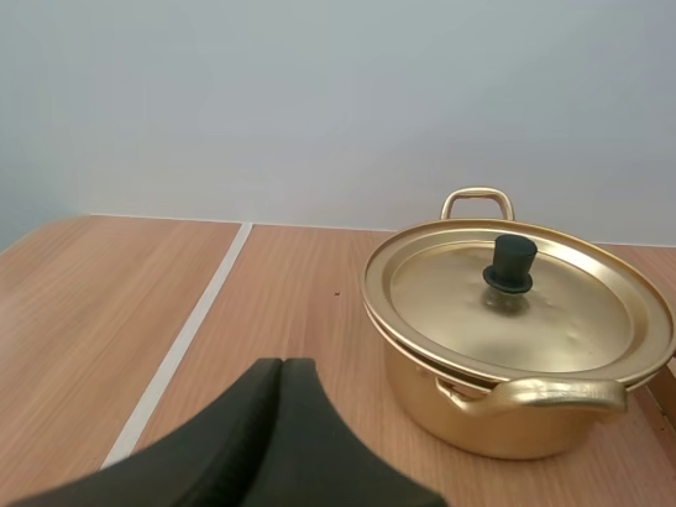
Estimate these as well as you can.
How far does the surface at (545, 283) lie from the point of view of this shot, in m? Answer in JSON.
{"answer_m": 0.282}
Quick one: the surface at (627, 61) or the surface at (211, 187), which is farther out from the camera? Answer in JSON.
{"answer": "surface at (211, 187)"}
Compute the depth of the surface at (593, 149) in camera coordinates. Report lengths in m. Answer in JSON.
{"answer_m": 0.435}
Which is more close to camera, the surface at (653, 397) or the surface at (518, 8)? Answer in JSON.
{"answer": "surface at (653, 397)"}
Find the real distance, not the image one, between the surface at (211, 187) and the surface at (545, 283). Report lengths in m. Answer in JSON.
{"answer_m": 0.340}
From the camera, how far is the surface at (116, 88), in m? Answer in JSON.
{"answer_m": 0.452}
